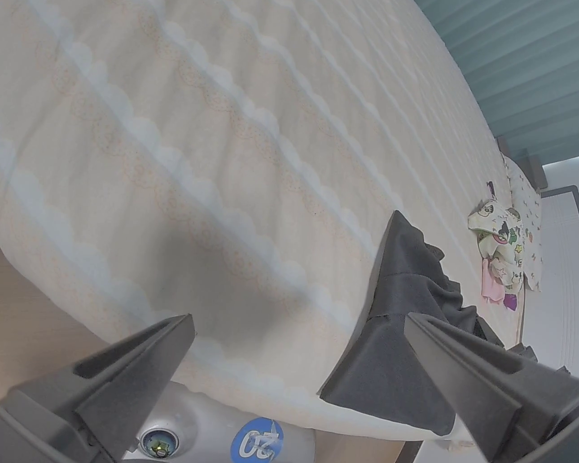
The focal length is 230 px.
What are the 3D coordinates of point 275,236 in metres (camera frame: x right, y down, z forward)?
(-0.010, 0.003, 0.166)

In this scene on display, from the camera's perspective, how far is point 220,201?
5.75 inches

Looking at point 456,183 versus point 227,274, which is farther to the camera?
point 456,183

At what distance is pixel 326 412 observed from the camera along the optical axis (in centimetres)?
18.0

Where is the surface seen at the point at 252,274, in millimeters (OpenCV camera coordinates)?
(-24, 29, 153)

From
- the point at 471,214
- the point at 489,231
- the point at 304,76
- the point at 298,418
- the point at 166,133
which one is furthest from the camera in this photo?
the point at 471,214

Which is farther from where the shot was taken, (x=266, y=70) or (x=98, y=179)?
(x=266, y=70)

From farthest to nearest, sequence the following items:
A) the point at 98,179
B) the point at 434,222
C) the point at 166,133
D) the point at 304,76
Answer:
the point at 434,222
the point at 304,76
the point at 166,133
the point at 98,179

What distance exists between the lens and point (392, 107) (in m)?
0.29

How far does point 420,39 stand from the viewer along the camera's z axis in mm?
502

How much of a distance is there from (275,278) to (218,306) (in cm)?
4.3

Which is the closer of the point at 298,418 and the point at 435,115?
the point at 298,418

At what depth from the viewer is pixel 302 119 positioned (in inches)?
7.61

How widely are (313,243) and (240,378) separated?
0.367ft

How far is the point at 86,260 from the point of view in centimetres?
10.2

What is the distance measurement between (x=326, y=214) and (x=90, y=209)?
168 mm

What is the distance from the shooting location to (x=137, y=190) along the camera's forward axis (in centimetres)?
11.8

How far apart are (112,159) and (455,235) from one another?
48.1 cm

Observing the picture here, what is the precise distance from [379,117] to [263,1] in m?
0.20

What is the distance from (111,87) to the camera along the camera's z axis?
108 mm

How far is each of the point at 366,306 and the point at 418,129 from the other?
30.7cm

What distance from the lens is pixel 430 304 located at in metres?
0.23

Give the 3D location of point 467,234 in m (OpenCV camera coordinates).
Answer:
(0.370, 0.014, 0.414)
